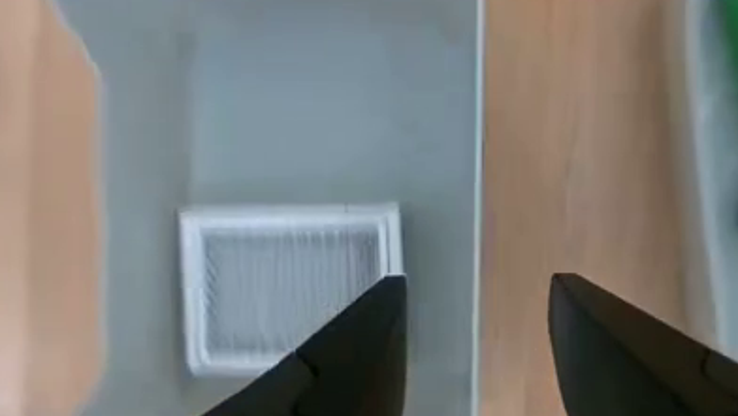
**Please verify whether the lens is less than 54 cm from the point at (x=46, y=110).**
Yes.

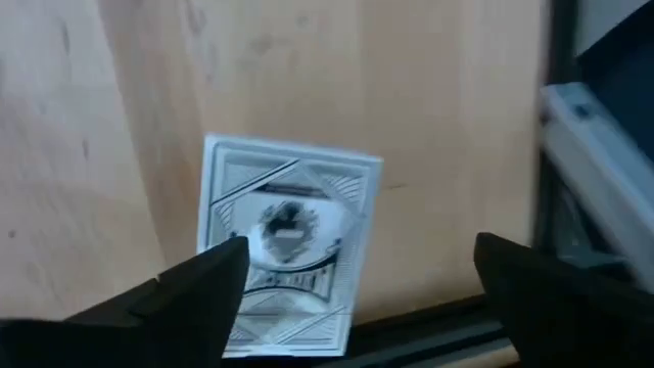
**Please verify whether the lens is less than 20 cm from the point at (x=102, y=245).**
Yes.

